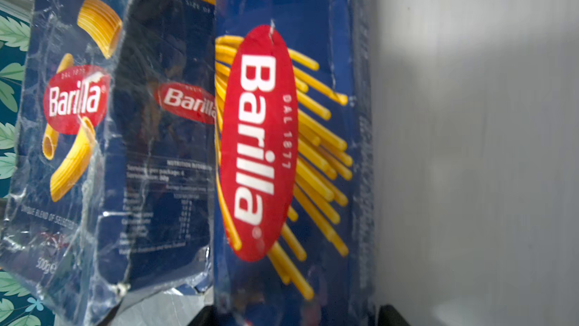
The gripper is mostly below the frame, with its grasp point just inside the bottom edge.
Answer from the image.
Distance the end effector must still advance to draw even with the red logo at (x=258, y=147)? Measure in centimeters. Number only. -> 1.7
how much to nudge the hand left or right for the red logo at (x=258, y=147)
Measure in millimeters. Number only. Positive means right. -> -12
